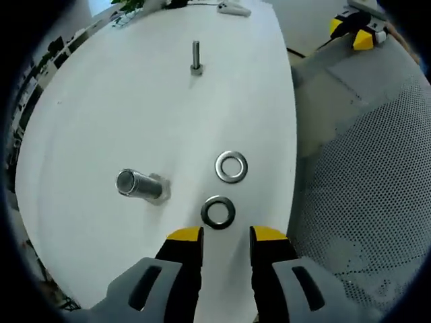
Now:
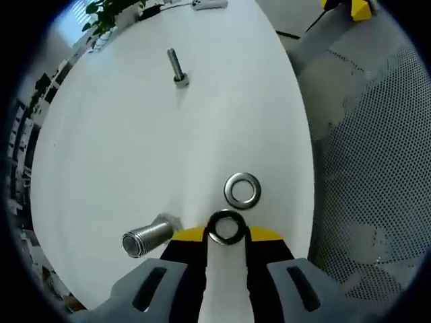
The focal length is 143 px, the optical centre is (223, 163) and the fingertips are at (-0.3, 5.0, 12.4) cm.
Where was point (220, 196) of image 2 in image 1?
[211, 167]
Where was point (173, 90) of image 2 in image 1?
[187, 76]
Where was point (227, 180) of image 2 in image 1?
[219, 155]
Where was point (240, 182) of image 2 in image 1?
[230, 159]
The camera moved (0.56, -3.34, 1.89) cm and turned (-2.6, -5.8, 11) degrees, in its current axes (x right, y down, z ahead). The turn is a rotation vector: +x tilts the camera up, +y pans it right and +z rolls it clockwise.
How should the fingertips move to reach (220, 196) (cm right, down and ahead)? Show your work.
Match in image 1: (211, 167)
Lens distortion: small
With the camera's turn undone = (211, 167) rotated by (2.6, 5.8, -11) degrees = (226, 161)
Disparity in y = 161 - 196 = -35 px
Pixels from centre = 161 - 163 = -2 px
Depth = (focal length * move down - pixels from centre * move ahead) / disparity = (143 * (-3.34) - (-2) * 1.89) / (-35) = (-477.62 - (-3.78)) / (-35) = -473.84 / (-35) = 13.5 cm
Right of the camera = (x - centre x) * depth / focal length = (220 - 223) * 13.5 / 143 = -0.3 cm
Down from the camera = (y - centre y) * depth / focal length = (196 - 163) * 13.5 / 143 = 3.1 cm
From the fingertips = (right, down, depth) - fingertips = (-0.3, 3.1, 13.5) - (-0.3, 5.0, 12.4) = (0.0, -1.9, 1.1) cm
Would closing now pinch that exact spot? no
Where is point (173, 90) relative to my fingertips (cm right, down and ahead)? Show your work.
Match in image 1: (187, 76)
Lens distortion: too large to triangulate
Depth ~ 17.2 cm
Right of the camera ~ -7.0 cm
Down from the camera ~ -10.3 cm
From the fingertips = (right, down, depth) - fingertips = (-7.0, -10.3, 17.2) - (-0.3, 5.0, 12.4) = (-6.7, -15.3, 4.8) cm
Would closing now pinch that exact spot? no
